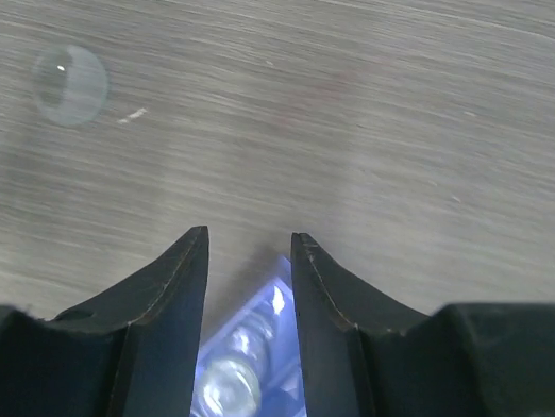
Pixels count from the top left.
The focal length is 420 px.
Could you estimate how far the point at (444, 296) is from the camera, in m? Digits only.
0.329
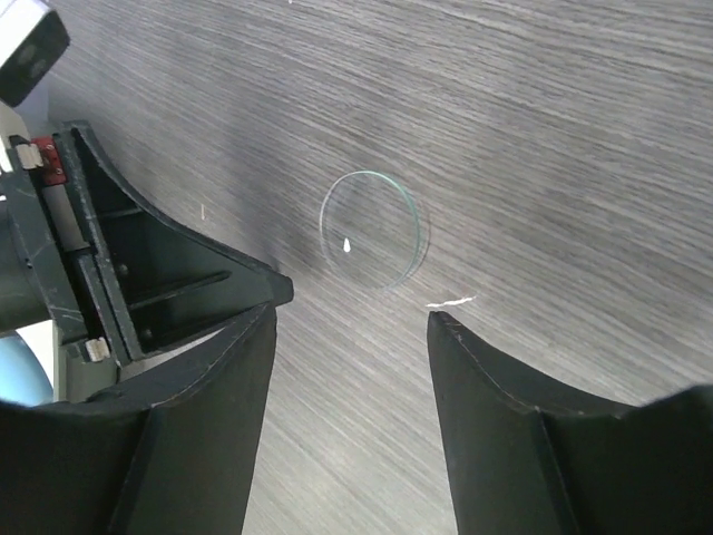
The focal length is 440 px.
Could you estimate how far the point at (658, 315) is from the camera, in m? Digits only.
0.157
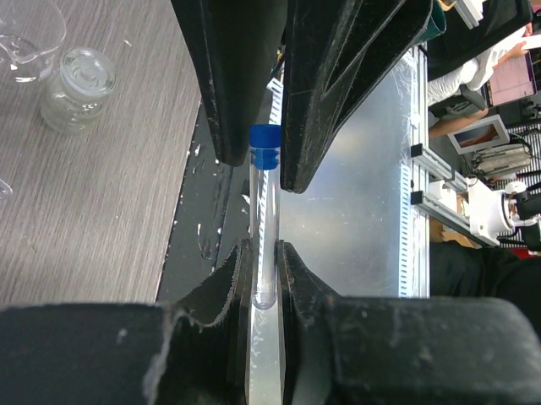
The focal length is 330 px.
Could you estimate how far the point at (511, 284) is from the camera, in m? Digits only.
0.874
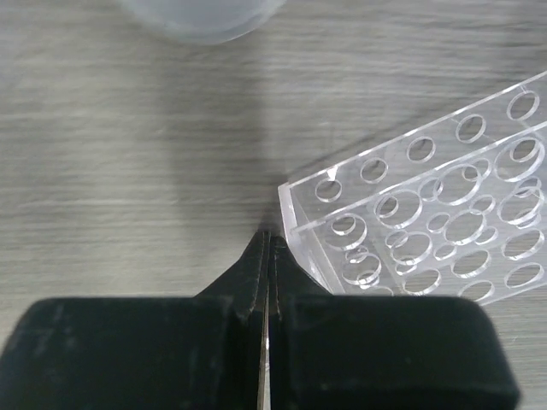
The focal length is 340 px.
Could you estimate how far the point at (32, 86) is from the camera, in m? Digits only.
0.108
